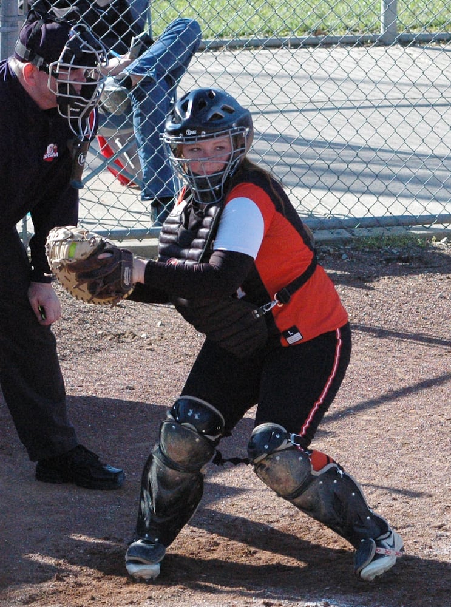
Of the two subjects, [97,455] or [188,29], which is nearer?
[97,455]

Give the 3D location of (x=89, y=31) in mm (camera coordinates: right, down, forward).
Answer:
(-499, -996, 6543)

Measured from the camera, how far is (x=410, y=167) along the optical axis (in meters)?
15.8

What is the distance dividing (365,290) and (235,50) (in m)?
12.6

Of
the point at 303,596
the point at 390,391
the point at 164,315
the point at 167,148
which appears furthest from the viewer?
the point at 164,315

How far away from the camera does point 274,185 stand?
6.00 m

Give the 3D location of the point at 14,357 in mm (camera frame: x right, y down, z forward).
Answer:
(-858, 221, 7266)

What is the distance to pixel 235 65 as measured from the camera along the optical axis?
888 inches

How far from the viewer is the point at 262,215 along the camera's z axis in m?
5.73

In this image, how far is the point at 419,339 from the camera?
34.2ft

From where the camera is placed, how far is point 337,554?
643 centimetres

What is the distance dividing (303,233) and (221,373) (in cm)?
57

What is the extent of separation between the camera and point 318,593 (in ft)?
18.9

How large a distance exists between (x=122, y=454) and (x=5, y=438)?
57 centimetres

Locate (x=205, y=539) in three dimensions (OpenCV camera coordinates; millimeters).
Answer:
(-75, 881, 6664)

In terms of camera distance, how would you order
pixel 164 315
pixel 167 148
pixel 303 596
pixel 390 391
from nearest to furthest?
pixel 303 596 → pixel 167 148 → pixel 390 391 → pixel 164 315

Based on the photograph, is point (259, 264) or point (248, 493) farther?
point (248, 493)

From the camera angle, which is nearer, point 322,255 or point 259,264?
point 259,264

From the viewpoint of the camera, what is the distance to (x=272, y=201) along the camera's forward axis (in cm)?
586

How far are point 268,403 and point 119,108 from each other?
23.1ft

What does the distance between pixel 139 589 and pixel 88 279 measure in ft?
3.58

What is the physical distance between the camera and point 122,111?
12844 millimetres

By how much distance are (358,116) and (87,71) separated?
1245cm
